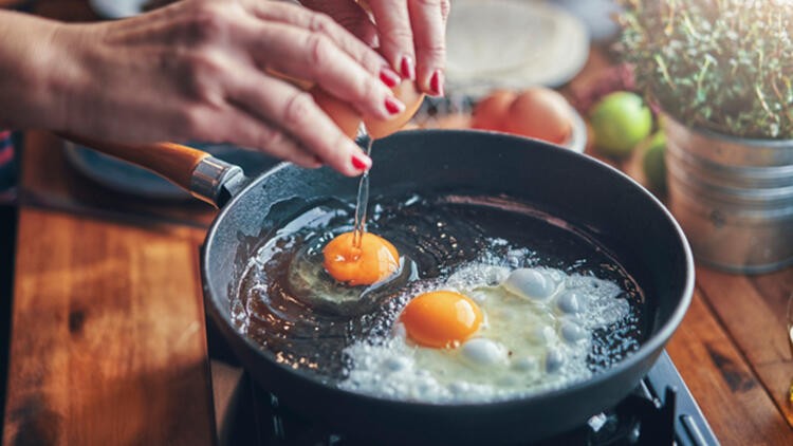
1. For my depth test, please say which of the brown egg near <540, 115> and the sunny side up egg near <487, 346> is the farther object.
I'd go with the brown egg.
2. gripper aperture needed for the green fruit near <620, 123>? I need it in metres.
About 0.050 m.
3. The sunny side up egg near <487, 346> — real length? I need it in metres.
Around 0.158 m, longest side.
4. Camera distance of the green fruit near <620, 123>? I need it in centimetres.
Around 88.6 cm.
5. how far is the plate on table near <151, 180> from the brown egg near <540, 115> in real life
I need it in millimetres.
The distance is about 285 mm.
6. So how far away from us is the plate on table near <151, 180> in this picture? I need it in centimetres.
I'd estimate 85.1 cm.
